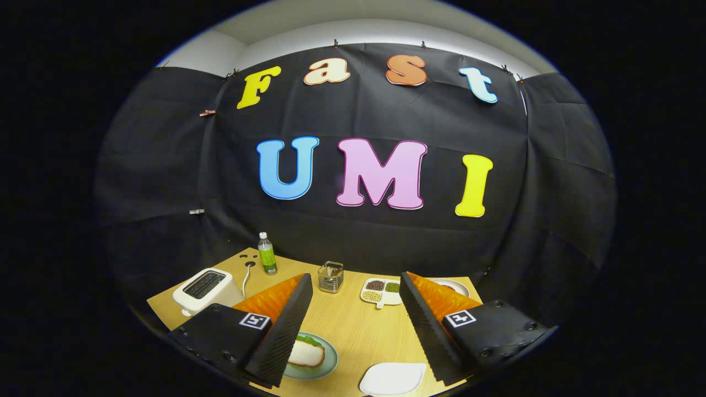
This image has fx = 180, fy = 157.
the wooden table at 353,331 vs the green-labelled bottle at 267,254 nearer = wooden table
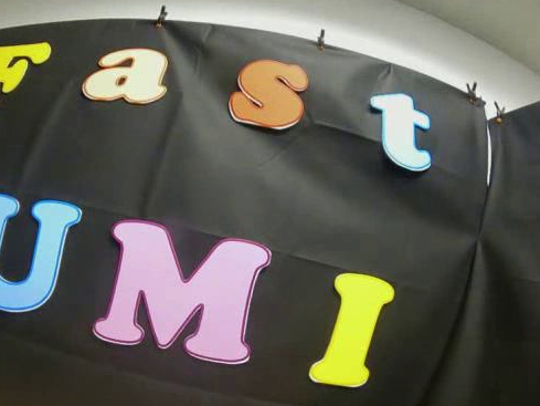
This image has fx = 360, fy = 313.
point 346,38 vs point 171,105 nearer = point 171,105
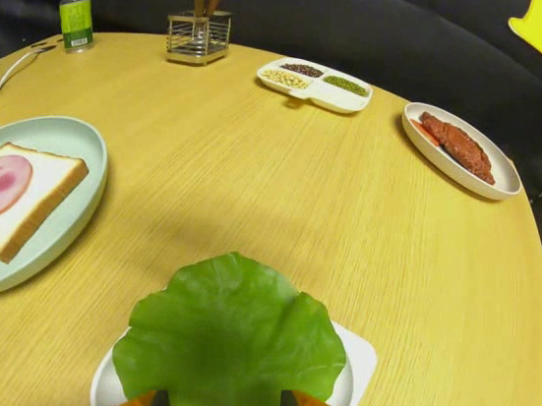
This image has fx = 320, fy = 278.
the oval plate at 433,154 vs the white tray at 358,361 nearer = white tray
